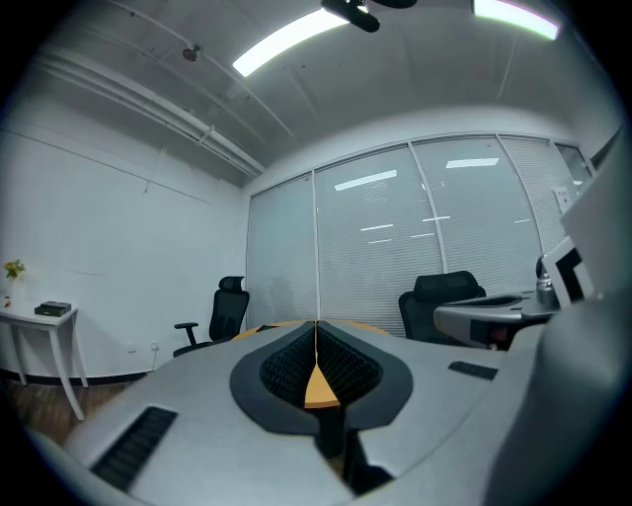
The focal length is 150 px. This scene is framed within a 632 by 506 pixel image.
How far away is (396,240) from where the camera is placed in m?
1.136

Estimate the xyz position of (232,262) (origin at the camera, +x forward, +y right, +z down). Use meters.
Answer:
(1.896, -1.156, 0.164)

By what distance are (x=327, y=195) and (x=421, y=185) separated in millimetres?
900

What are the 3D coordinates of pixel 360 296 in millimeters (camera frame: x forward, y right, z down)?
(1194, 374, 391)

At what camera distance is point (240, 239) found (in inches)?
78.07

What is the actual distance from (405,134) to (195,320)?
10.048 feet

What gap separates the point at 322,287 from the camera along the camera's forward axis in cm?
136.1

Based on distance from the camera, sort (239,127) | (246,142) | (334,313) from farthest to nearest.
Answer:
(246,142)
(239,127)
(334,313)

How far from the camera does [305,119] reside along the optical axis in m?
1.855

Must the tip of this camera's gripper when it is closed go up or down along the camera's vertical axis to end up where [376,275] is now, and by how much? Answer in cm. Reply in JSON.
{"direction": "down", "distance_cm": 15.0}

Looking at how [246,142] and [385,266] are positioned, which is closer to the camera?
[385,266]

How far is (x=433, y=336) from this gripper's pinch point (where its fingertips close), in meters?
0.970

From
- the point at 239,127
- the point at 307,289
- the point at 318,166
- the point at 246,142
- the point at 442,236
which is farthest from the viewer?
the point at 246,142

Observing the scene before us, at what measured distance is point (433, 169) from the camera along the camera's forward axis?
104.2cm

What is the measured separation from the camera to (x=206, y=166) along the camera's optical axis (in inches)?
65.83

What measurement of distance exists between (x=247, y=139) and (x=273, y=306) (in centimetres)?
262.5

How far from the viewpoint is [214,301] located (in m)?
1.380

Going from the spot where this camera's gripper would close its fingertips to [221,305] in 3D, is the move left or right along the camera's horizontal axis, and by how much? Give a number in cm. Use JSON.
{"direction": "left", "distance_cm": 98.3}

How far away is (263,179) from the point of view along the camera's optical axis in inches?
79.06

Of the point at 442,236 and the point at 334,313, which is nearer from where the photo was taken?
the point at 442,236

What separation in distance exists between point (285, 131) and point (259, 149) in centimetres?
56.4

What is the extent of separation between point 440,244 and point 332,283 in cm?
96.5

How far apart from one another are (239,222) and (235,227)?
10.5cm

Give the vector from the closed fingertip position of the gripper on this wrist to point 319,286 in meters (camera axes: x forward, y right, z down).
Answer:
(1.265, 0.021, 0.281)

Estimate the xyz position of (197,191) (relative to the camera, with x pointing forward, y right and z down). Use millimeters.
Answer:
(1550, -1543, -768)

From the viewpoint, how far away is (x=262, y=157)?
212.3cm

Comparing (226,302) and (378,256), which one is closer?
(378,256)
